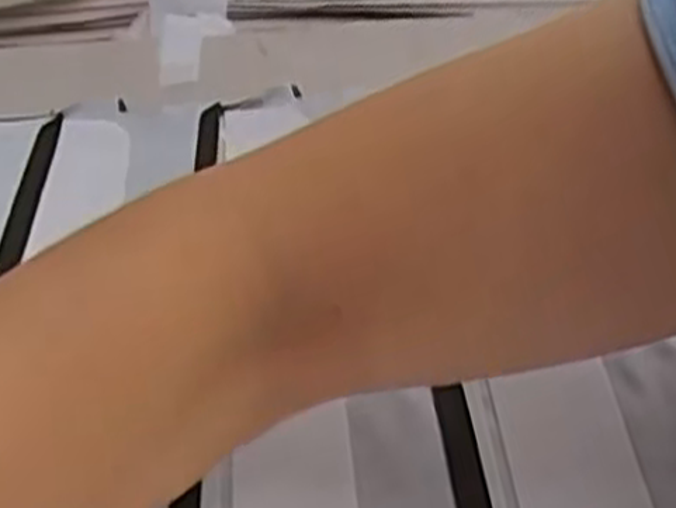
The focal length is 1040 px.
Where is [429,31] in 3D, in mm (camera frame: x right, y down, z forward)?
(43, -105, 493)

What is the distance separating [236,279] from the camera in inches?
9.92

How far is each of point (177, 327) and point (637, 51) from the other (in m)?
0.125

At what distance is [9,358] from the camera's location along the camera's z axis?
240 millimetres

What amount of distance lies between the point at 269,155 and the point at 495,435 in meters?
0.113

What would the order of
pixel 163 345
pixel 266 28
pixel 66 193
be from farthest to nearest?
pixel 266 28 → pixel 66 193 → pixel 163 345

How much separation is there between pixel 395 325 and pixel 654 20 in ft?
0.302

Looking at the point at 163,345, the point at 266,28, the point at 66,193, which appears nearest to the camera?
the point at 163,345

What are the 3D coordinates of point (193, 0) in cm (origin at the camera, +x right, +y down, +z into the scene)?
(-7.4, -12.9, 52.4)

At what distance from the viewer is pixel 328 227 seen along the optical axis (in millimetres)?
254

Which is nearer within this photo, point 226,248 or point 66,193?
point 226,248

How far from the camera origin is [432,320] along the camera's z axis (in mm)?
259

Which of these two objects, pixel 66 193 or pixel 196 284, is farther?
pixel 66 193

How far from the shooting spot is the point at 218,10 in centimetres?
53.0

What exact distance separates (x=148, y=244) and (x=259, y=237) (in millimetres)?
28

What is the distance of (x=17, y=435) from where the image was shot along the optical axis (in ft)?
0.756

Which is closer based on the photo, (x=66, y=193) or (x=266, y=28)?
(x=66, y=193)

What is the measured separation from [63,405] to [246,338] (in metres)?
0.047

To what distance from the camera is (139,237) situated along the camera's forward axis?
0.849ft

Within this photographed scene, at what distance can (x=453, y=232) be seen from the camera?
0.833ft

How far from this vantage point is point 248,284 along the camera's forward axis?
0.252 m

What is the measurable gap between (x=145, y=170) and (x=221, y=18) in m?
0.128

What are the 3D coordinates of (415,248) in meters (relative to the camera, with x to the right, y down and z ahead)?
(0.018, -0.001, 0.254)
